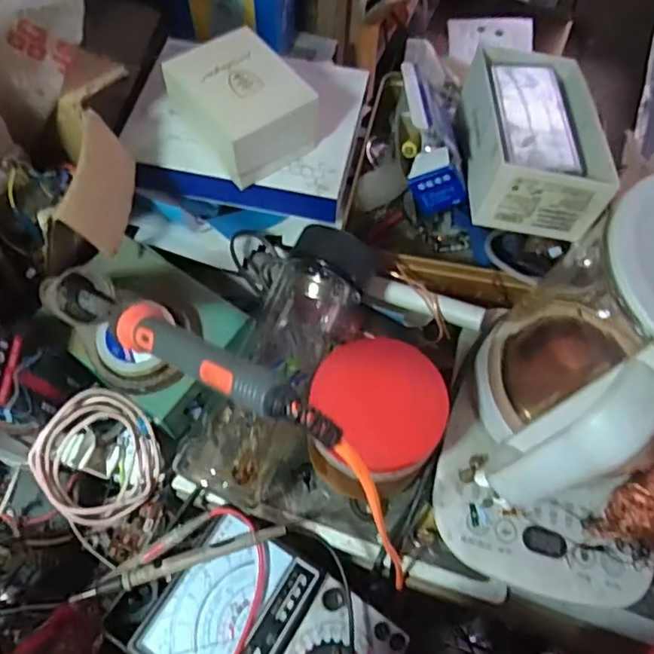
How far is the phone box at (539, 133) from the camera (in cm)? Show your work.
Opposite edges: (536, 52), (538, 237)
True size ≈ 16.4 cm
Size in the image = √((538 - 536)² + (237 - 52)²) = 185 px
Focal length ≈ 570 px
Depth = focal length · true size / size in the image = 570 · 16.4 / 185 = 50.5 cm
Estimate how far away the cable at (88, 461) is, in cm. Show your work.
Opposite edges: (55, 413), (152, 538)
True size ≈ 11.7 cm
Size in the image = √((152 - 55)² + (538 - 413)²) = 158 px
Depth = focal length · true size / size in the image = 570 · 11.7 / 158 = 42.2 cm
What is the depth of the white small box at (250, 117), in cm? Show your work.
Opposite edges: (199, 44), (294, 160)
True size ≈ 13.1 cm
Size in the image = √((294 - 199)² + (160 - 44)²) = 150 px
Depth = focal length · true size / size in the image = 570 · 13.1 / 150 = 49.8 cm
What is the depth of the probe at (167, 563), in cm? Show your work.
Opposite edges: (71, 597), (286, 531)
True size ≈ 15.5 cm
Size in the image = √((286 - 71)² + (597 - 531)²) = 225 px
Depth = focal length · true size / size in the image = 570 · 15.5 / 225 = 39.3 cm
